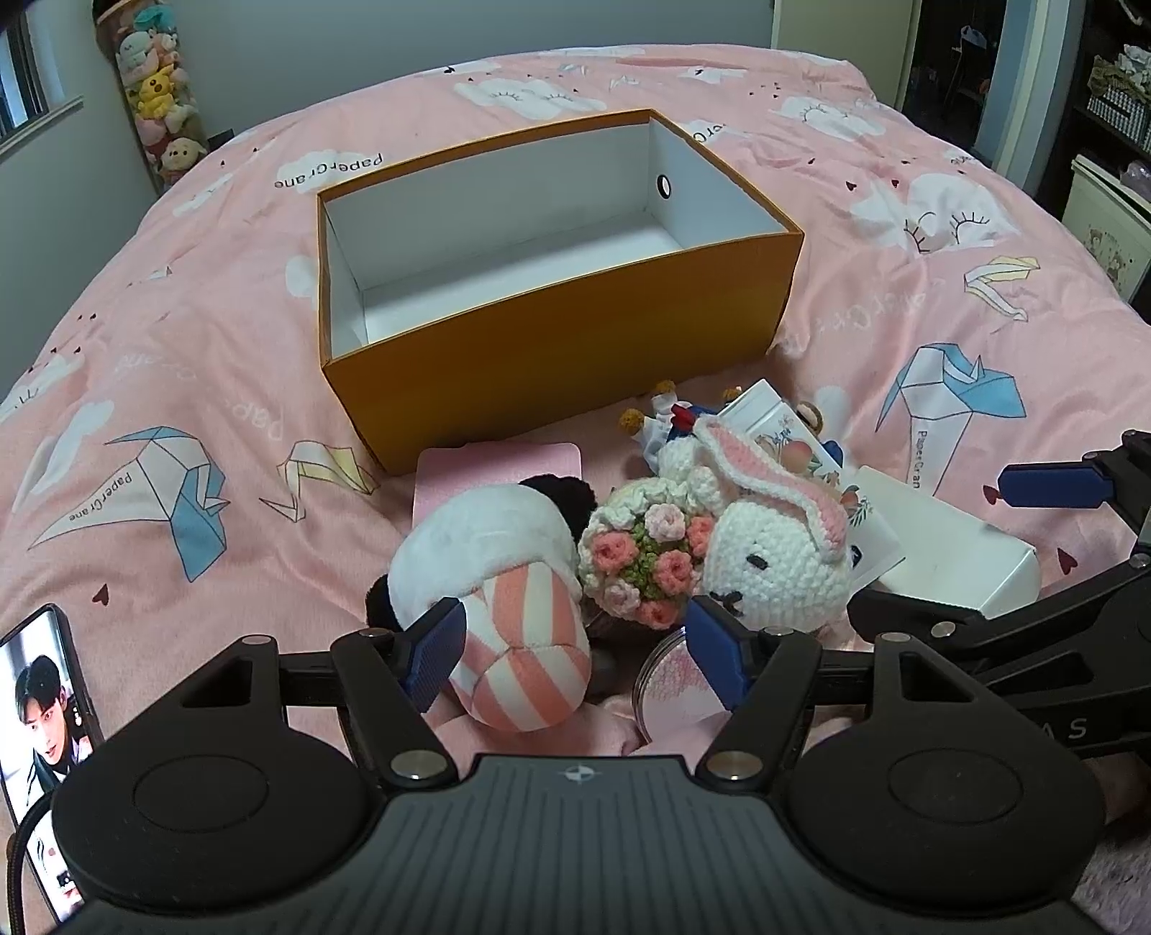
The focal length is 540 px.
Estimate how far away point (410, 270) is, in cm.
44.4
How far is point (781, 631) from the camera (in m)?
0.18
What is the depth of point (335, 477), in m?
0.32
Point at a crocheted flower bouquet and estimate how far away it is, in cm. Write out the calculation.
Location: (645, 544)
Opposite edges: (623, 618), (666, 479)
Apparent span = √((666 − 623)² + (618 − 479)²) = 145 px
Physical span ≈ 6.0 cm
Distance from the camera = focal length × physical span / apparent span = 540 × 6.0 / 145 = 22.3 cm
